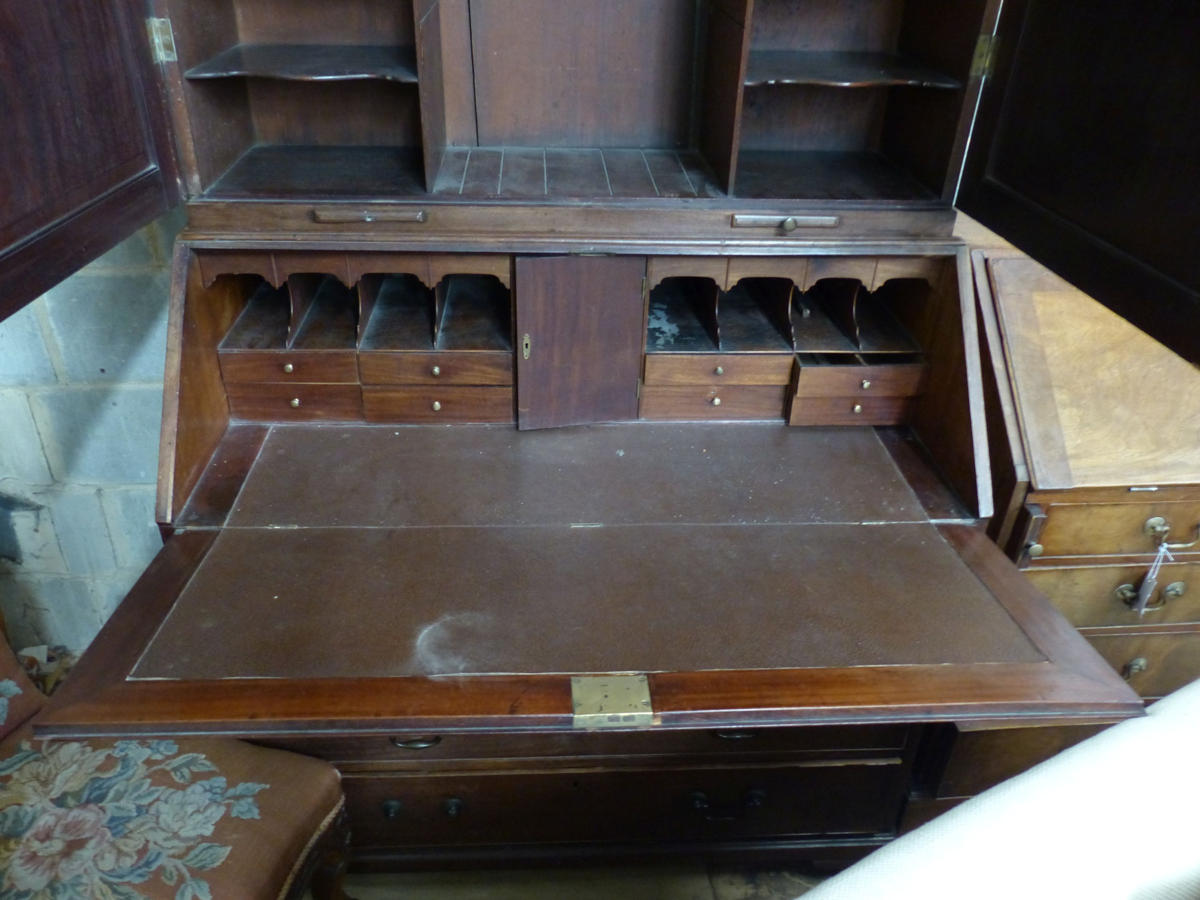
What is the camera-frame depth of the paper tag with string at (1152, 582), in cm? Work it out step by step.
Edge pixels: (1167, 543), (1135, 612)
Physical size parallel to the image plane ≈ 14.8 cm
Size in the image = √((1167 − 1135)² + (612 − 543)²) = 76 px
Focal length ≈ 870 px
Depth = focal length × physical size / size in the image = 870 × 14.8 / 76 = 169.4 cm
